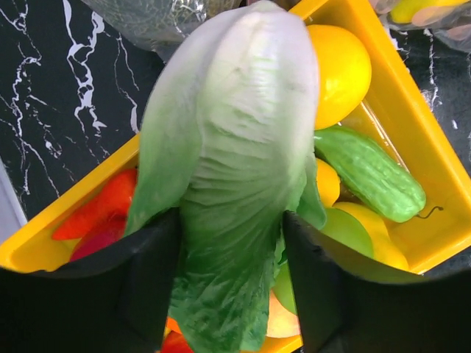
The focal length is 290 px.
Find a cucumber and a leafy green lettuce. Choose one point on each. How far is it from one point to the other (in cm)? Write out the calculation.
Cucumber: pixel (368, 173), depth ≈ 24.6 cm
Leafy green lettuce: pixel (235, 147), depth ≈ 12.0 cm
Offset in the image plane ≈ 11.4 cm
Depth offset = 24.6 - 12.0 = 12.6 cm
Distance = sqrt(offset in the image plane^2 + depth offset^2) = sqrt(11.4^2 + 12.6^2) = 17.0 cm
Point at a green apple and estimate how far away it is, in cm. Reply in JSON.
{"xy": [346, 229], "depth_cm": 19.6}
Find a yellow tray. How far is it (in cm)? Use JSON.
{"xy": [419, 125], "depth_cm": 22.7}
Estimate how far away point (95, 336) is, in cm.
6.2
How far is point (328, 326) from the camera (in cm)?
7.8
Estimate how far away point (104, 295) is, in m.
0.061
